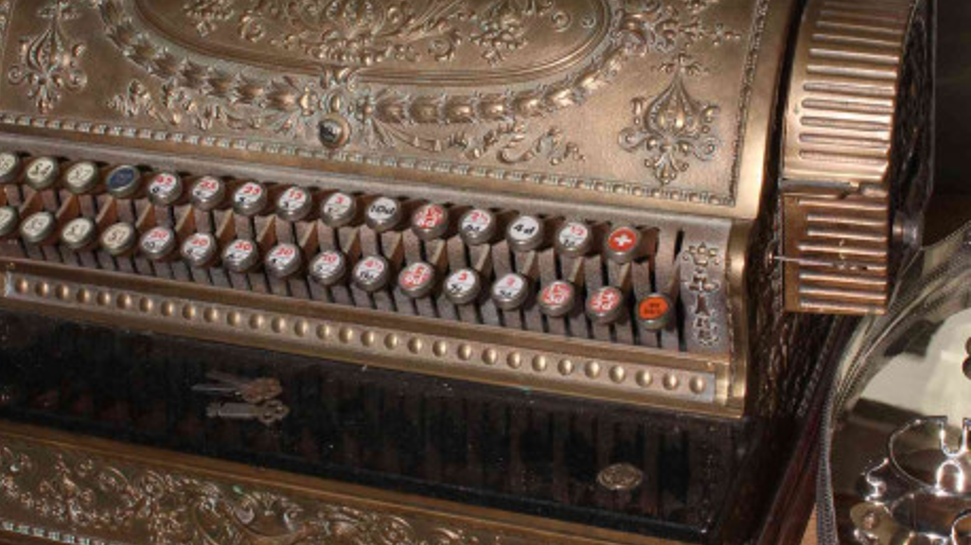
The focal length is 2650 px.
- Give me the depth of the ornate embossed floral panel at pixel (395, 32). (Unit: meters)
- about 1.48 metres
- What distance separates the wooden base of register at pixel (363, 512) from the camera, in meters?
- about 1.42 metres
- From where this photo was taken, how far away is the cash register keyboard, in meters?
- about 1.48 metres
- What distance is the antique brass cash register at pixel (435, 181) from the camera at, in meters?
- about 1.45 metres
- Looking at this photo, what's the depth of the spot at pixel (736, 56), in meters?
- about 1.41 metres
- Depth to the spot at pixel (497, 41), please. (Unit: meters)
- about 1.46 metres
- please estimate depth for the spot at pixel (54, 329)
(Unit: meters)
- about 1.56 metres
